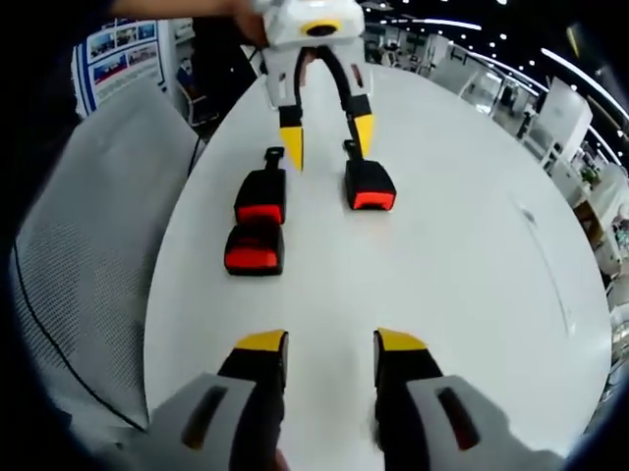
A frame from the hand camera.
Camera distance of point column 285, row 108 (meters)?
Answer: Depth: 0.159 m.
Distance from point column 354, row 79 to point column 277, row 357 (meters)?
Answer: Just about 0.211 m.
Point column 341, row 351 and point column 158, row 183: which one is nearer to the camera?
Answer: Should be point column 341, row 351.
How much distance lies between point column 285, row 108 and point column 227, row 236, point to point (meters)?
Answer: Somewhere around 0.138 m.
